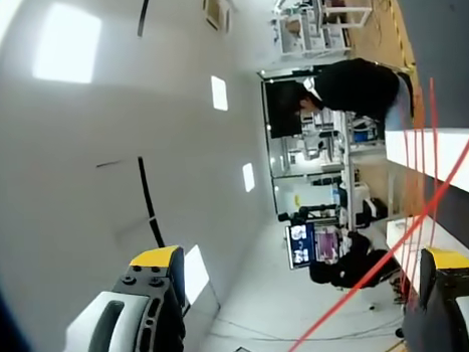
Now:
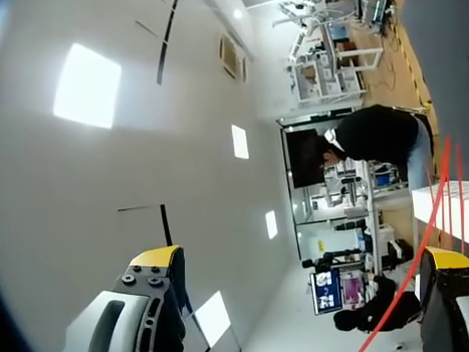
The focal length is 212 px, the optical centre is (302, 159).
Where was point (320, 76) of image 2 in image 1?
[305, 31]
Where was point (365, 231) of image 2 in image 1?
[340, 185]
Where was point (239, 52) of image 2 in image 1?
[223, 5]
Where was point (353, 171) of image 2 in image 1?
[330, 124]
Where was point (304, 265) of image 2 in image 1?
[280, 218]
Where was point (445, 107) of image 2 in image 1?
[426, 55]
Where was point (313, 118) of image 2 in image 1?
[295, 72]
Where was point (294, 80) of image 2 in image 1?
[278, 34]
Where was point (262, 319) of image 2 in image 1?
[240, 274]
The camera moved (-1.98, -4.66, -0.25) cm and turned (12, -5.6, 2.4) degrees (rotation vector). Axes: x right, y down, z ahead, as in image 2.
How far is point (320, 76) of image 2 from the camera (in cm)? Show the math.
In image 1: (305, 31)
Lens distortion: too large to triangulate
Depth ≈ 445.2 cm
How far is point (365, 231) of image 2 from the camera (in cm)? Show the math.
In image 1: (340, 185)
Lens distortion: too large to triangulate
Depth ≈ 190.9 cm
